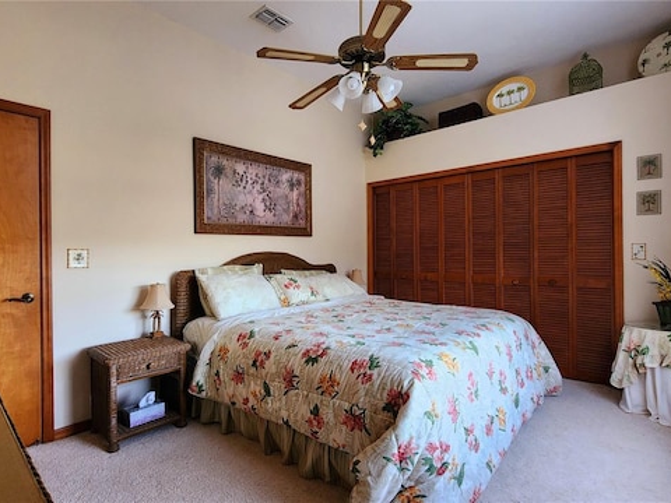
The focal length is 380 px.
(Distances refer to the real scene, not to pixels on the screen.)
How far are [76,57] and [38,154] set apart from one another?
0.70m

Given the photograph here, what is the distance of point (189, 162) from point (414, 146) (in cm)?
255

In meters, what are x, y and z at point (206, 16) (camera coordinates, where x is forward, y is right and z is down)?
(2.87, -1.00, -1.80)

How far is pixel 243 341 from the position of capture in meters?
2.31

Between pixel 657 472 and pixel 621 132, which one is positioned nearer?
pixel 657 472

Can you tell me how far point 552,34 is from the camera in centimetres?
339

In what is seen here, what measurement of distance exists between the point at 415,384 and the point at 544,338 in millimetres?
2709

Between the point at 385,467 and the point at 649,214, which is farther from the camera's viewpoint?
the point at 649,214

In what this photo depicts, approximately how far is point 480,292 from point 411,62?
2689mm

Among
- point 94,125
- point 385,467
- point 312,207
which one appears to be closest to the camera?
point 385,467

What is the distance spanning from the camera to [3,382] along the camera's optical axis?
83.1 inches

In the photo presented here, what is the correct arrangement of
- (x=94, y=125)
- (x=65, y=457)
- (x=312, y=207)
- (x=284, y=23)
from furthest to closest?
1. (x=312, y=207)
2. (x=284, y=23)
3. (x=94, y=125)
4. (x=65, y=457)

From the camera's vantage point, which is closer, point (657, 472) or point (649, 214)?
point (657, 472)

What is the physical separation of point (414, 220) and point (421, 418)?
3178 millimetres

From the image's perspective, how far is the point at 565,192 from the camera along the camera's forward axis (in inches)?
144

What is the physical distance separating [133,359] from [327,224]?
2598 millimetres

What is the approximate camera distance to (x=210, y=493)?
71.9 inches

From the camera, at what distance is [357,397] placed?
5.71 feet

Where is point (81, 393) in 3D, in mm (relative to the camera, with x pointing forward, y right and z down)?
(2419, -1677, 936)

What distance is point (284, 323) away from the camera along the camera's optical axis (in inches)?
97.9

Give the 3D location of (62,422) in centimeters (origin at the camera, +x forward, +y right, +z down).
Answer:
(233, -175, 109)

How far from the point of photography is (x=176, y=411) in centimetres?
260

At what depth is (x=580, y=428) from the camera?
8.58ft
